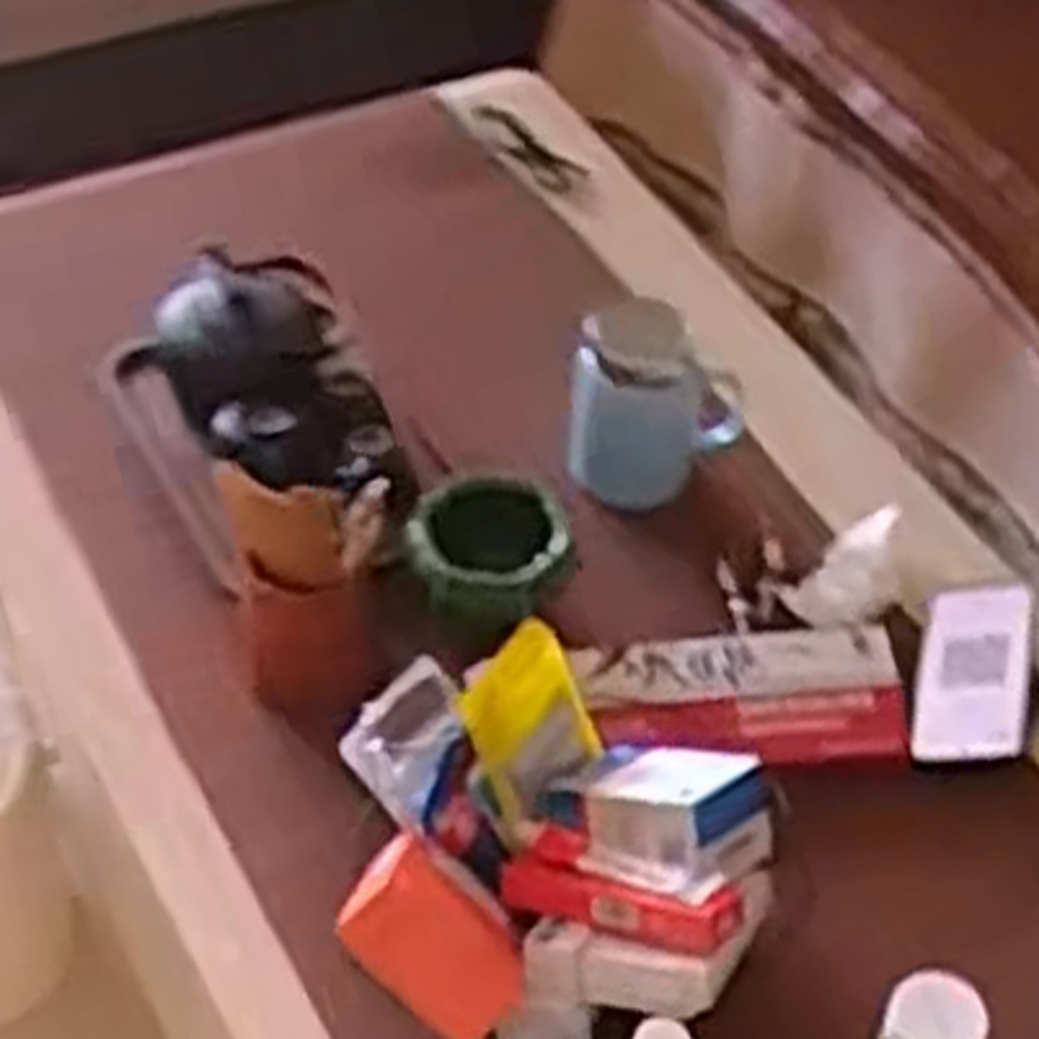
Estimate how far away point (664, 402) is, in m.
1.30
